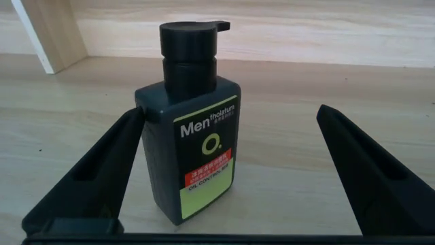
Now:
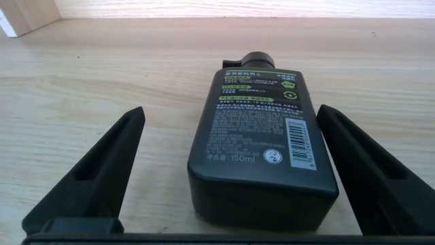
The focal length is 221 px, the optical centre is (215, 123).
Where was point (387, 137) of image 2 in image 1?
hidden
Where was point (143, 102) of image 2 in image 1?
hidden
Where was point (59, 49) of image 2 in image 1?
[89, 86]
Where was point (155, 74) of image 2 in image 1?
hidden
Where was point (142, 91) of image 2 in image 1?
hidden
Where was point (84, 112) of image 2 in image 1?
hidden
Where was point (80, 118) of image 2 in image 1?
hidden
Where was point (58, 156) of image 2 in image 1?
hidden
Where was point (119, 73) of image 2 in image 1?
hidden
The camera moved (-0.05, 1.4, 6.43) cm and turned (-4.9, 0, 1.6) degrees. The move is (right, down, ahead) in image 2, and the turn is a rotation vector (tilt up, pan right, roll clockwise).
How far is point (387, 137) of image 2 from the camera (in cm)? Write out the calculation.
Match in image 1: hidden, so can't triangulate
Estimated depth ≈ 16.6 cm
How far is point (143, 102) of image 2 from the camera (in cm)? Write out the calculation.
Match in image 1: hidden, so can't triangulate
Estimated depth ≈ 20.5 cm
